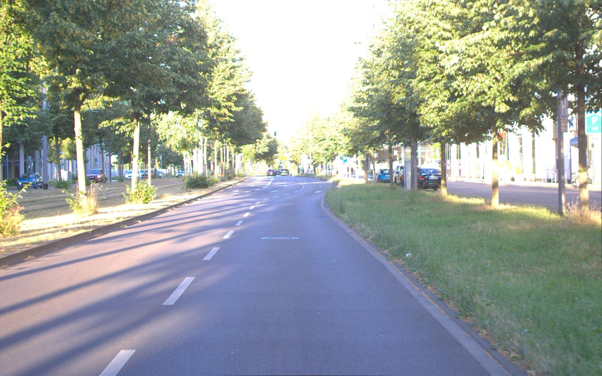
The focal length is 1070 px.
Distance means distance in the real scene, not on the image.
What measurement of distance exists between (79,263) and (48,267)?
0.78 m

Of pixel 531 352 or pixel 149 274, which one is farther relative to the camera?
pixel 149 274

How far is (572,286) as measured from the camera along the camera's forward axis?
42.1 ft

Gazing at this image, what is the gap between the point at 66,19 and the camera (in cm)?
2105

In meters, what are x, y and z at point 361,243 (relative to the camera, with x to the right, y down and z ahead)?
(1.37, 1.29, 23.50)

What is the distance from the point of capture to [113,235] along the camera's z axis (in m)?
25.7

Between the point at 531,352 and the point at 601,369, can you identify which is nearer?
the point at 601,369

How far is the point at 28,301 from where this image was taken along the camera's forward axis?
13.0 m

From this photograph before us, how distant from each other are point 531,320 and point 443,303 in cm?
263

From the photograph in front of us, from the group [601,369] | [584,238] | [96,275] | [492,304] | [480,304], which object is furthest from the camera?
[584,238]

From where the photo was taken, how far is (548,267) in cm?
1528

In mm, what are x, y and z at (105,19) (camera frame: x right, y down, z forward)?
(-4041, -3412, 22401)

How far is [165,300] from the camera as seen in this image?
42.6ft

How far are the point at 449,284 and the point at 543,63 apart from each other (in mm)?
10200

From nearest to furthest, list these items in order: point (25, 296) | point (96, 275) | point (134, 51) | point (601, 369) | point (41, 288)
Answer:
point (601, 369)
point (25, 296)
point (41, 288)
point (96, 275)
point (134, 51)

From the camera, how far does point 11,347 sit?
9.55 metres

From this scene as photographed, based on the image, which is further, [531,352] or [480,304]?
[480,304]

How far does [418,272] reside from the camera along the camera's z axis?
15717 mm

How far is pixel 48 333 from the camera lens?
10.3m

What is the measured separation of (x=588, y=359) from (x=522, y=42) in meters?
14.7

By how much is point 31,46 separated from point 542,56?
417 inches

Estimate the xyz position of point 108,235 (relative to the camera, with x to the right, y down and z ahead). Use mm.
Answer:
(-4480, 1196, 25235)

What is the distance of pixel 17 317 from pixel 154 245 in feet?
37.6
